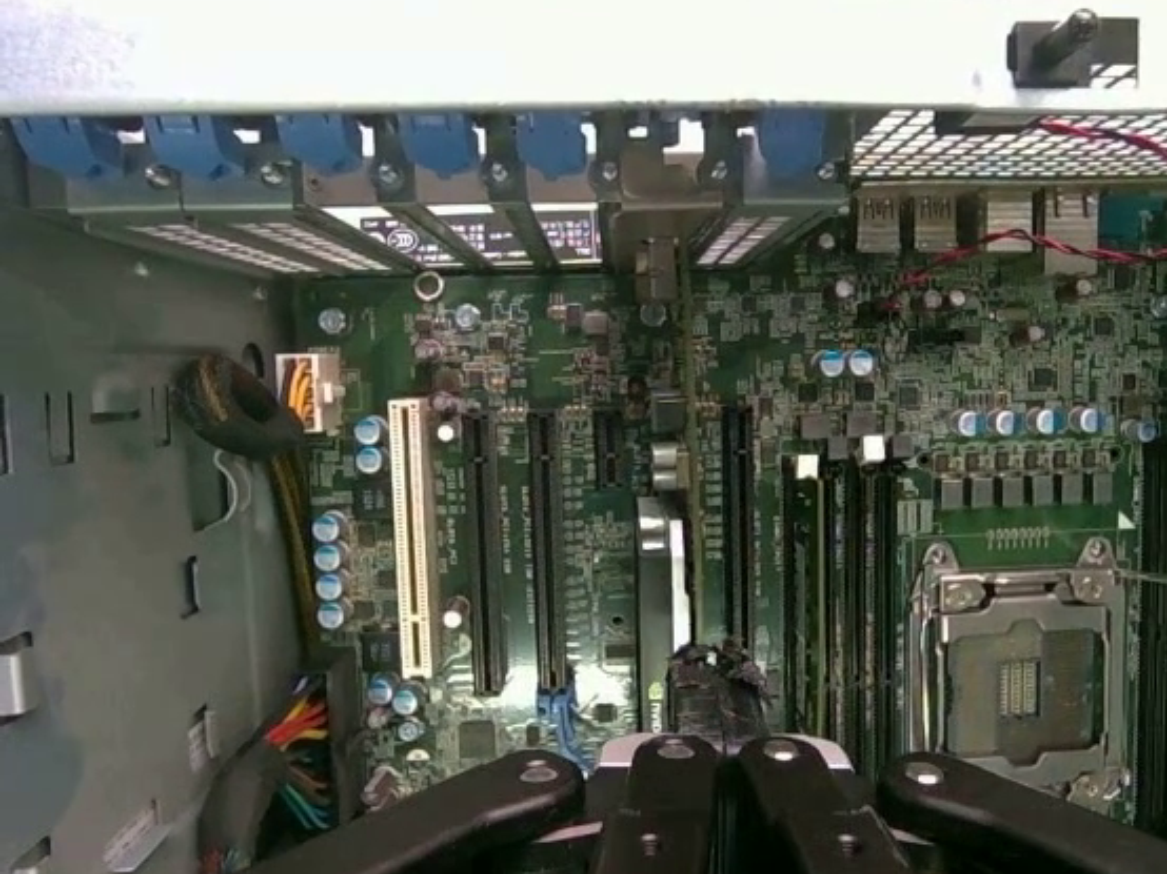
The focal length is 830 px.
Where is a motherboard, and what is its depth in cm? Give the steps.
Position in the image: (845, 468)
Endpoints: (312, 500), (1141, 511)
Size in the image = sqrt((1141 - 312)^2 + (511 - 500)^2) = 829 px
True size: about 27.4 cm
Distance = focal length * true size / size in the image = 830 * 27.4 / 829 = 27.4 cm
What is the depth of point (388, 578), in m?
0.263
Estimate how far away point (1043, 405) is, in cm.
27.5
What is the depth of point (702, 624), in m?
0.270
